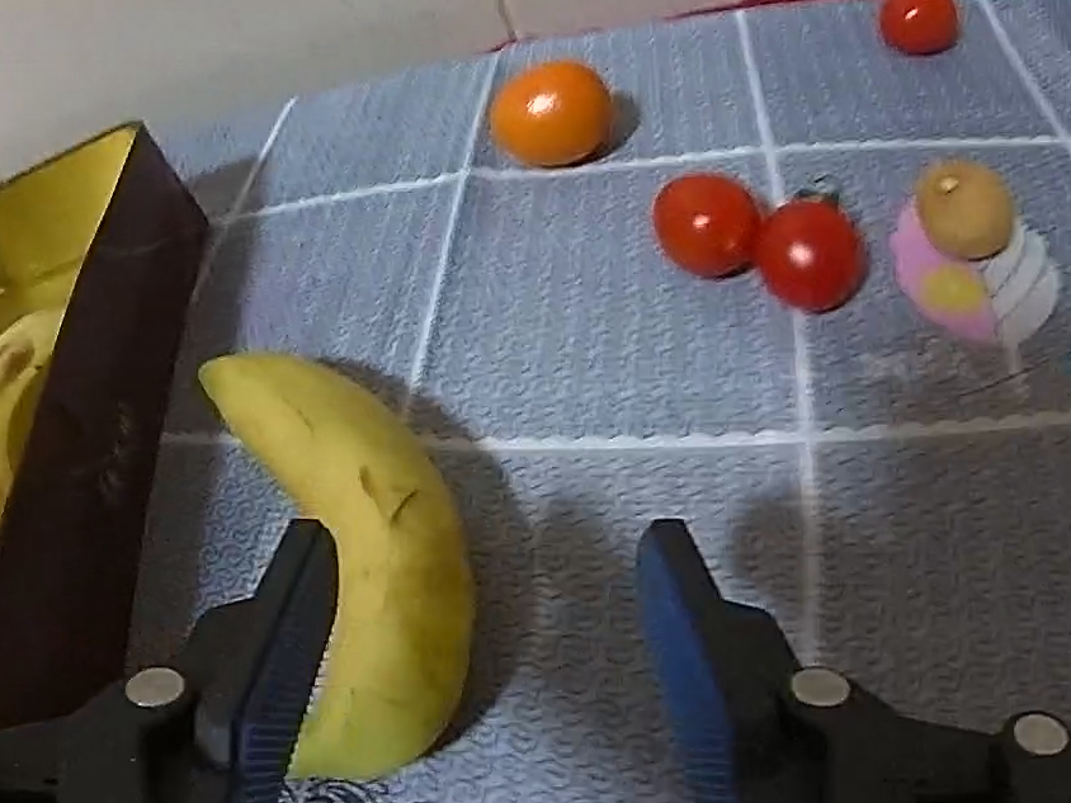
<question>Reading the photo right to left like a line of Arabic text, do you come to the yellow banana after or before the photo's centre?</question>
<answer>after</answer>
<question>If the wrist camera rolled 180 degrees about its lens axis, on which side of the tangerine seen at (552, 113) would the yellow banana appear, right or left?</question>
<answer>right</answer>
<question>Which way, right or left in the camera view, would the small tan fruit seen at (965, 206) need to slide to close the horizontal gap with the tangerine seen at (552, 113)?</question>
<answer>left</answer>
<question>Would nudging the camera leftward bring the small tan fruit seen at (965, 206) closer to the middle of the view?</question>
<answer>no</answer>
